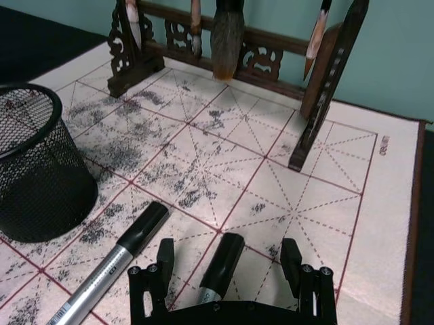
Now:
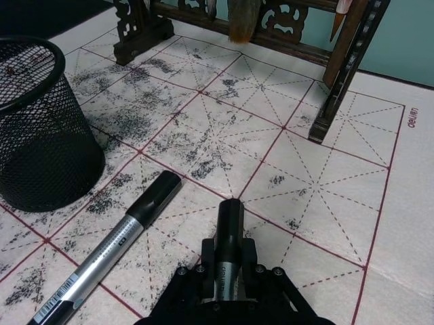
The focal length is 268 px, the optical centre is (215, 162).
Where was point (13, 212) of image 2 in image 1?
[10, 244]
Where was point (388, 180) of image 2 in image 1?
[360, 206]
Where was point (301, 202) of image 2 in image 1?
[280, 228]
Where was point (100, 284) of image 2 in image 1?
[91, 311]
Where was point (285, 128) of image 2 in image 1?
[267, 157]
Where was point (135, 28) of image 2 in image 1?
[127, 63]
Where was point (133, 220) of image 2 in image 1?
[123, 250]
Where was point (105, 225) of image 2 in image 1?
[97, 254]
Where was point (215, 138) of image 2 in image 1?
[202, 168]
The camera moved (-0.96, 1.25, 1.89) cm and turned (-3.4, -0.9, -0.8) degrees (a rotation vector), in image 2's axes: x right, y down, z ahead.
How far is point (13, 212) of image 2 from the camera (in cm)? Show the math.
Match in image 1: (10, 244)
Lens distortion: small
With the camera's turn undone = (10, 244) rotated by (3.4, 0.9, 0.8) degrees = (19, 223)
Parallax in y = 223 - 212 = 11 px
Pixels from centre = 223 - 162 = 61 px
Depth = (focal length · move down - pixels from centre · move ahead) / parallax = (268 · 1.25 - 61 · 1.89) / 11 = (335 - 115.29) / 11 = 219.71 / 11 = 20.0 cm
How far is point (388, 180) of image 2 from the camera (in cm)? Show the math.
Match in image 1: (360, 206)
Lens distortion: small
With the camera's turn undone = (360, 206) rotated by (3.4, 0.9, 0.8) degrees = (364, 192)
Parallax in x = 364 - 388 = -24 px
Pixels from centre = 364 - 215 = 149 px
Depth = (focal length · move right - pixels from centre · move ahead) / parallax = (268 · (-0.96) - 149 · 1.89) / (-24) = (-257.28 - 281.61) / (-24) = -538.89 / (-24) = 22.5 cm
